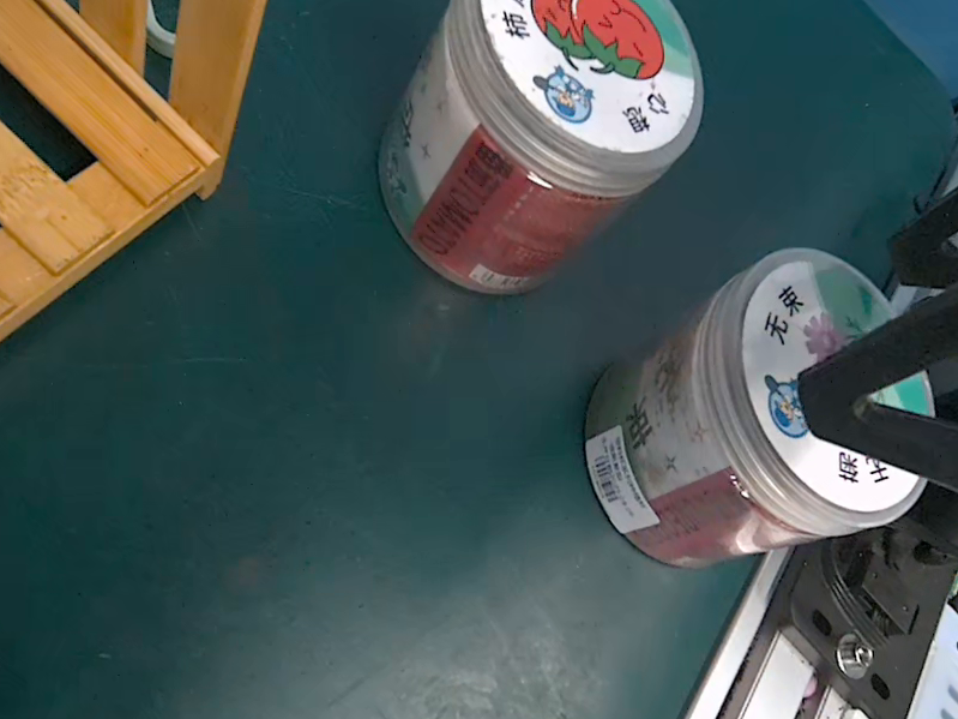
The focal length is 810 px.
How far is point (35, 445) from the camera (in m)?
0.21
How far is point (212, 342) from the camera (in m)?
0.24
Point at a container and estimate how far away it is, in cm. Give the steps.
Location: (544, 118)
Edges: (423, 58), (659, 176)
Size in pixels = √((659 - 423)² + (176 - 58)²) = 264 px
Real size ≈ 7.7 cm
Distance = focal length × real size / size in pixels = 810 × 7.7 / 264 = 23.6 cm
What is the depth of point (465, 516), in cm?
26.3
